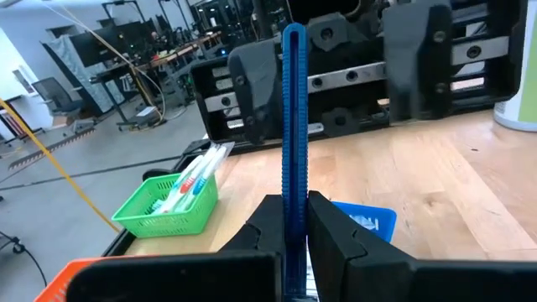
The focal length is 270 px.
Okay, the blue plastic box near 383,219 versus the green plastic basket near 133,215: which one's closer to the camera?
The blue plastic box.

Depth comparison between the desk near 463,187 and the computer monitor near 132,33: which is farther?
The computer monitor.

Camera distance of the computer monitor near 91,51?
3932 mm.

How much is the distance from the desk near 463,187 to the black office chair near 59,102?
6188 mm.

